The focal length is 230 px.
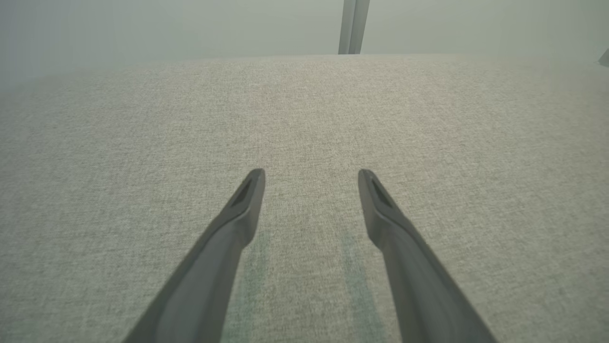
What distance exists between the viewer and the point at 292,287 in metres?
0.112

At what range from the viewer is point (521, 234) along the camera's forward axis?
13.3cm

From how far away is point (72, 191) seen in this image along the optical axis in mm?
146

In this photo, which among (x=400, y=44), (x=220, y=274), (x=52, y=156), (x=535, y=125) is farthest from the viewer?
(x=400, y=44)

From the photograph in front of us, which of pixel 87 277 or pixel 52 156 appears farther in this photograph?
pixel 52 156

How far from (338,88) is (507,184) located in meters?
0.167

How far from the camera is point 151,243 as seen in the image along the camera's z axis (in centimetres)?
12.4

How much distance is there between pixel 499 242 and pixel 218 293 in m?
0.152

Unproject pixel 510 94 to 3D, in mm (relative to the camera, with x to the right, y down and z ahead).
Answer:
(232, -79, 252)

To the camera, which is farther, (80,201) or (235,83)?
(235,83)

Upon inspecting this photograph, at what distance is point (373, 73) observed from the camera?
28.1 centimetres

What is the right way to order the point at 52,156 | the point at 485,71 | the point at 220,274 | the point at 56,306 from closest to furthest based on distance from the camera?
the point at 220,274 < the point at 56,306 < the point at 52,156 < the point at 485,71

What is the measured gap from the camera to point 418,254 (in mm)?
64

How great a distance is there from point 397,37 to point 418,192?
665 mm

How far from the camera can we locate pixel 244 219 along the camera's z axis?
7.9cm

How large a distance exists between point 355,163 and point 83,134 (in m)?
0.224

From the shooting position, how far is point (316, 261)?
12.1 centimetres

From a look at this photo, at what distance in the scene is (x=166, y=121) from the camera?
0.198m

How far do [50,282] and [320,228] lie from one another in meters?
0.142

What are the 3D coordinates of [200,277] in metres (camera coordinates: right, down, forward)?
(-0.028, 0.030, 0.061)

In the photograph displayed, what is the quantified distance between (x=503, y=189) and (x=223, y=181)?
0.191 metres

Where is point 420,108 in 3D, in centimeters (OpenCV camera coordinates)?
(11.1, -5.3, 22.0)

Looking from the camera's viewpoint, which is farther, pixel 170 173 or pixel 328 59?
pixel 328 59
